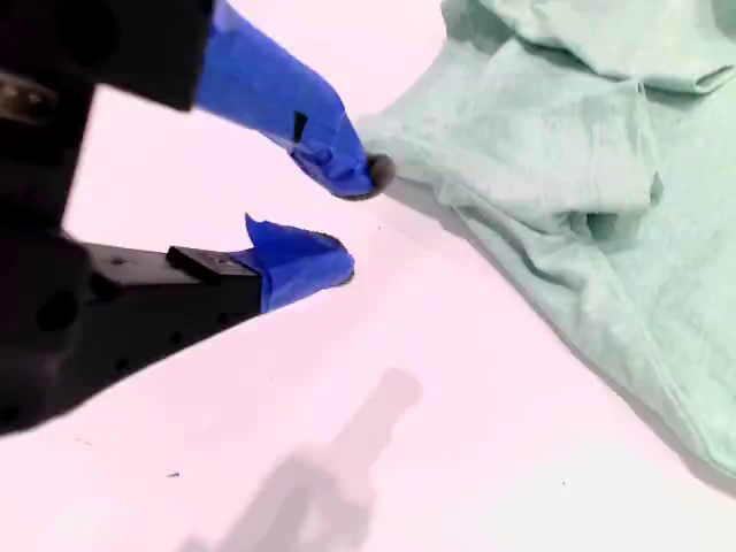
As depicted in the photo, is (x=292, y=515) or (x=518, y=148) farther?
(x=518, y=148)

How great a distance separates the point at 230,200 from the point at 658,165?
22.4 cm

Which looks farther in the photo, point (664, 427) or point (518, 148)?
point (518, 148)

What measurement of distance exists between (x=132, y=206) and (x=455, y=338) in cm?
25.8

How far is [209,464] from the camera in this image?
0.179 m

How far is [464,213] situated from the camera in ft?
0.666

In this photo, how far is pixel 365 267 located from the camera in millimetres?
218

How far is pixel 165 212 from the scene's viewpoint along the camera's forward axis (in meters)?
0.313

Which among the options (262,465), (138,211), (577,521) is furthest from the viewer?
(138,211)

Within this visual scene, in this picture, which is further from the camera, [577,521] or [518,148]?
[518,148]

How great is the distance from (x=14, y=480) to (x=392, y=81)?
11.70 inches

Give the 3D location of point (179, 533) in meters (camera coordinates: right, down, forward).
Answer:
(-0.070, 0.096, 0.165)

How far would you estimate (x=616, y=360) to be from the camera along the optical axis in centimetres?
14.5

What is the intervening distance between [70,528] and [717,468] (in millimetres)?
208

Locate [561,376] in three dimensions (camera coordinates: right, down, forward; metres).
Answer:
(0.052, 0.038, 0.154)

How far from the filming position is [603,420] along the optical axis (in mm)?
142

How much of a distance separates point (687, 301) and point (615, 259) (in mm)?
26

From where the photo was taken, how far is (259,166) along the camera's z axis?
0.311 metres

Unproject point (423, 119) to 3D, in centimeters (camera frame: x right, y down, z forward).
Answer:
(1.6, -8.9, 27.1)

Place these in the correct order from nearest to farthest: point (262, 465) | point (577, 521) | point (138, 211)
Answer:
point (577, 521)
point (262, 465)
point (138, 211)

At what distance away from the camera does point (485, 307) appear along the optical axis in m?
0.181

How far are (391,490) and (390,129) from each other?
0.172 m

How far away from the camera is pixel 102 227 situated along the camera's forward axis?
32.8 cm
